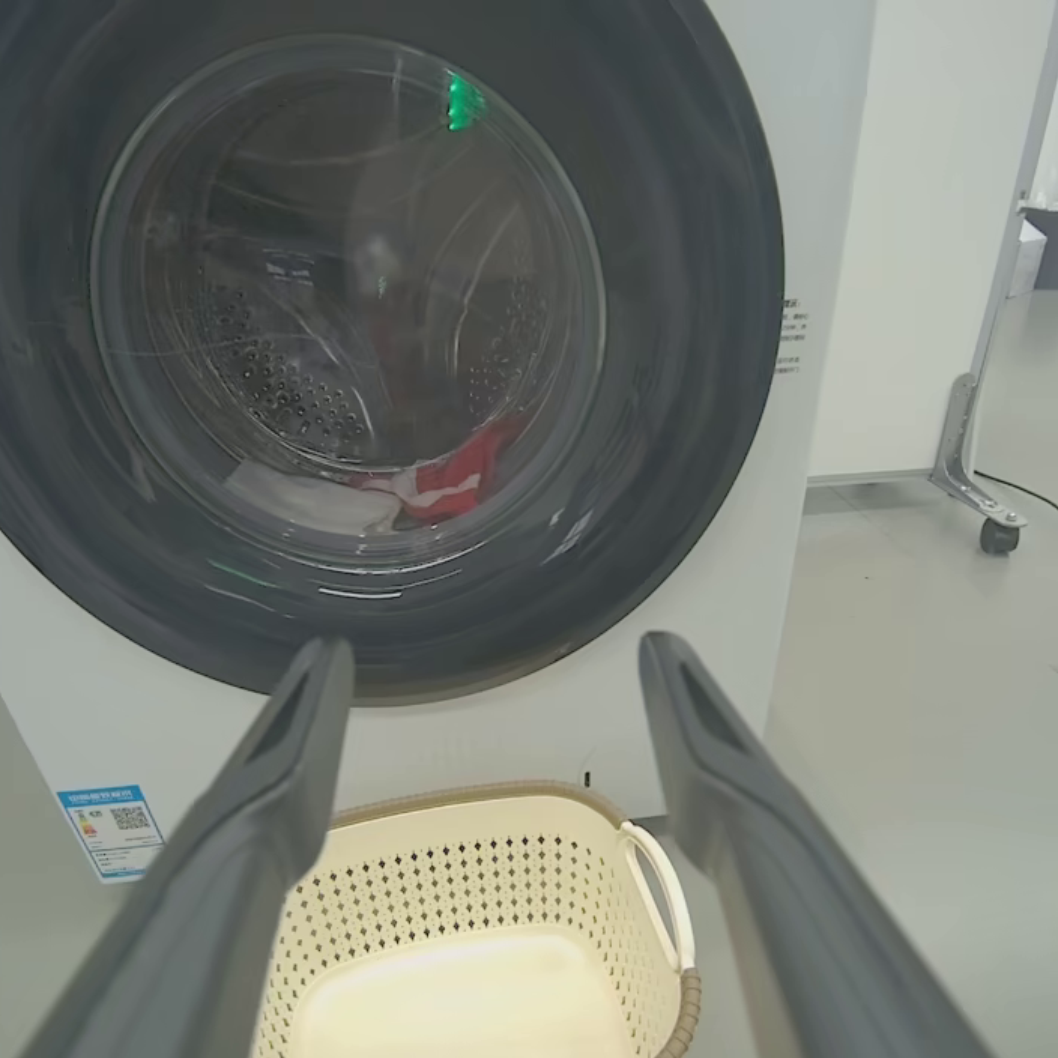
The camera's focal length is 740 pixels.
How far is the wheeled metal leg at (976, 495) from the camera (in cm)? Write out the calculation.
True span ≈ 23.2 cm
Edge pixels: (946, 411), (997, 554)
Span in the image = √((997 - 946)² + (554 - 411)²) = 152 px
Distance = focal length × true span / span in the image = 740 × 23.2 / 152 = 112.9 cm
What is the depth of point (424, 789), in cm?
59.1
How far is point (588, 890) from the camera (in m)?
0.55
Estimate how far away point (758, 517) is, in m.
0.49
